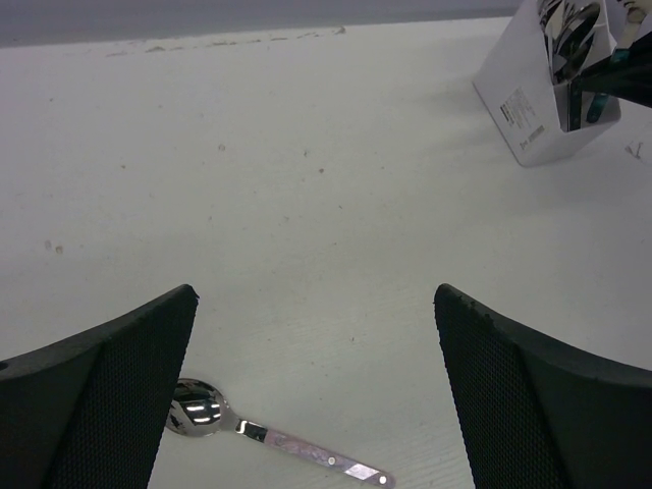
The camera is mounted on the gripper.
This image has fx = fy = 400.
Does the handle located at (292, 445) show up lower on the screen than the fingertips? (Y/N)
Y.
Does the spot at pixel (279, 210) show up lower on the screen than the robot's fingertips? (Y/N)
N.
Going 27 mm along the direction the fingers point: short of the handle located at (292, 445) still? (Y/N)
N
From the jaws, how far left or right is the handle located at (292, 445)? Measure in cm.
Roughly 2.5 cm left.
